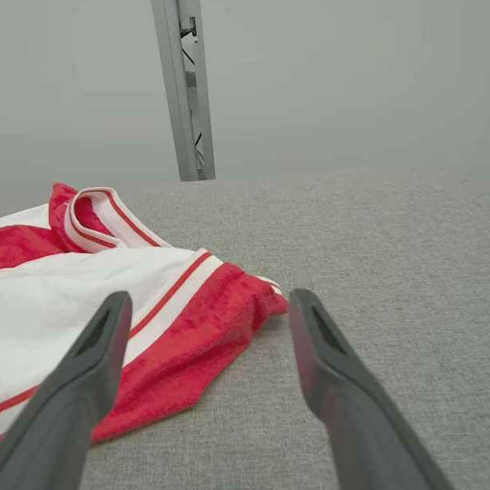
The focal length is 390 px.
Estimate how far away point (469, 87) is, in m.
0.581
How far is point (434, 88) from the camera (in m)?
0.587
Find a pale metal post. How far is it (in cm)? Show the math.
Position in the image: (181, 70)
Edge pixels: (161, 67), (204, 62)
Span in pixels = sqrt((204 - 161)^2 + (67 - 62)^2) = 43 px
Physical span ≈ 6.6 cm
Distance from the camera = focal length * physical span / span in pixels = 390 * 6.6 / 43 = 59.9 cm
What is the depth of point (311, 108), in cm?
62.4
